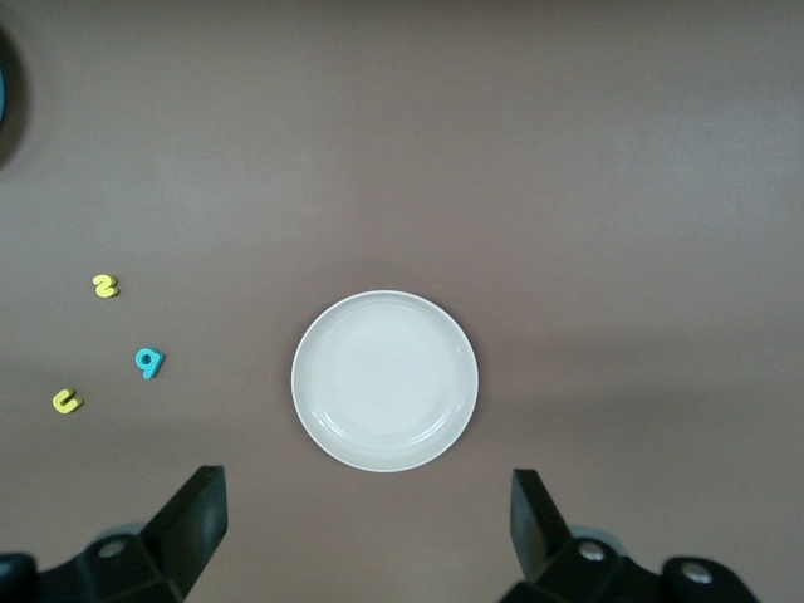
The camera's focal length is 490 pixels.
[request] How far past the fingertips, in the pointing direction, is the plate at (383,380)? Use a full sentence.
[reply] For the fingertips to be even with the plate at (383,380), the arm must advance 367 millimeters.
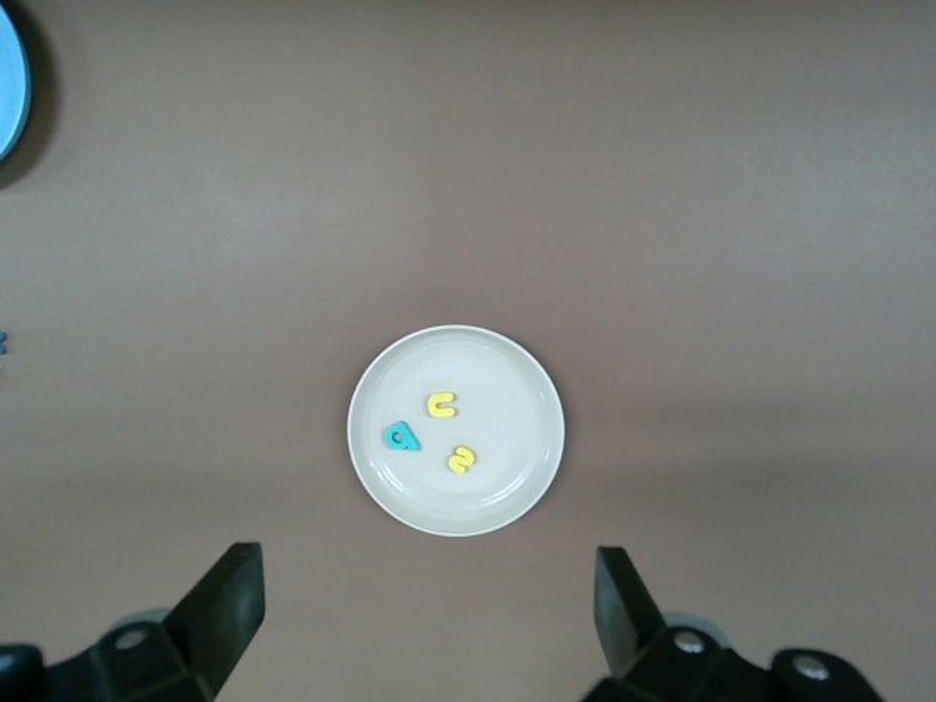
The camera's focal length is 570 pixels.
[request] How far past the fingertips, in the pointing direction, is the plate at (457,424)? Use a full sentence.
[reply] For the fingertips to be even with the plate at (457,424), the arm must advance 369 millimeters.
